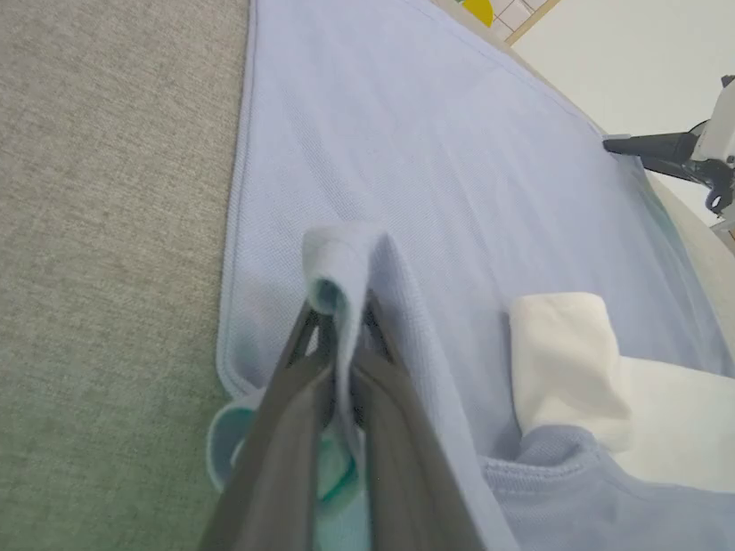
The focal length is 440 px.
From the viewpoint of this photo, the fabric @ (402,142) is 8.1 in away.
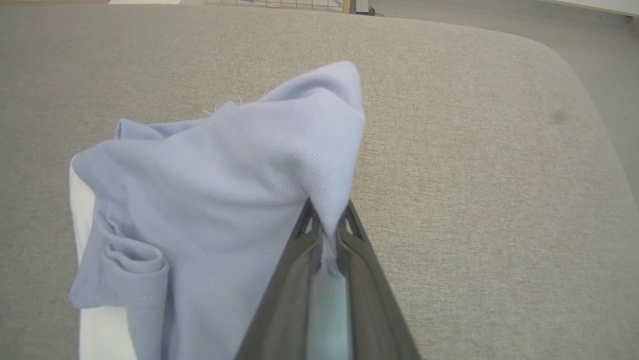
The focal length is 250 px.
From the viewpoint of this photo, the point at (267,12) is 12.7 in away.
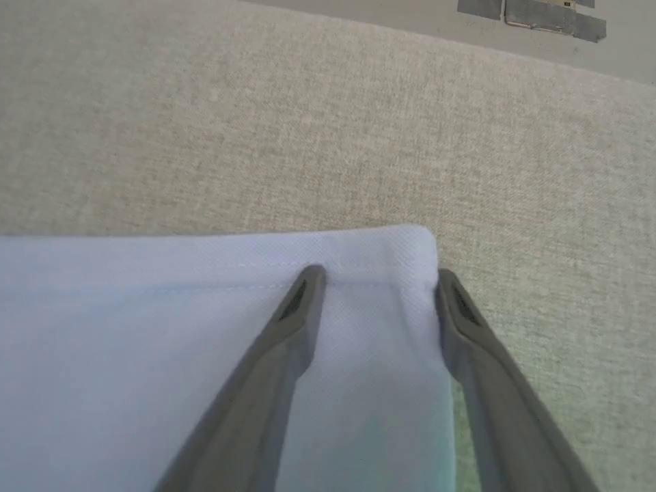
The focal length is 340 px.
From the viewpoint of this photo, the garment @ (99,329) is 4.2 in away.
